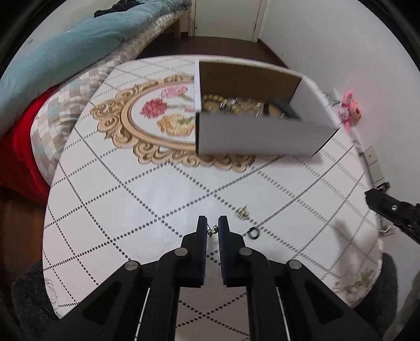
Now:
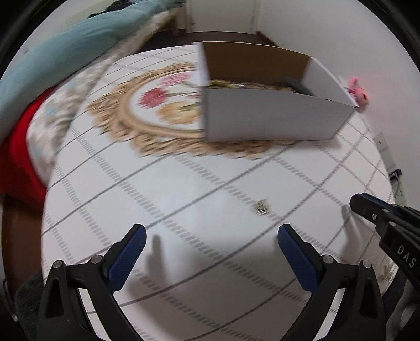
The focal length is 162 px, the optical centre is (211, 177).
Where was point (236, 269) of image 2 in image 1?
[218, 265]
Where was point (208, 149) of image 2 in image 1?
[199, 161]
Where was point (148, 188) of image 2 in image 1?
[146, 192]
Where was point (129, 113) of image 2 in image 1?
[130, 122]
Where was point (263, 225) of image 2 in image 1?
[243, 229]
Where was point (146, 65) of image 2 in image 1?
[148, 74]
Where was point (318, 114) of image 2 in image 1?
[299, 134]
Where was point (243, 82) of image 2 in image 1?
[235, 99]
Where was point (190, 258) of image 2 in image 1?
hidden
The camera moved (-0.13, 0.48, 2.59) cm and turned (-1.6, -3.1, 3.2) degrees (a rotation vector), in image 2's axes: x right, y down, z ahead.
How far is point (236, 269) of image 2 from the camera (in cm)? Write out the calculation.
Same point in image 1: (218, 265)
Lens distortion: too large to triangulate
Depth ≈ 12.0 cm
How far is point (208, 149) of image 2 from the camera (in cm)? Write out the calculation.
Same point in image 1: (199, 161)
Lens distortion: small
With the camera's turn undone = (199, 161) rotated by (1.6, 3.1, -3.2) degrees = (207, 157)
Shift in y = 157 − 149 = 8 px, too small to triangulate
Depth ≈ 16.7 cm
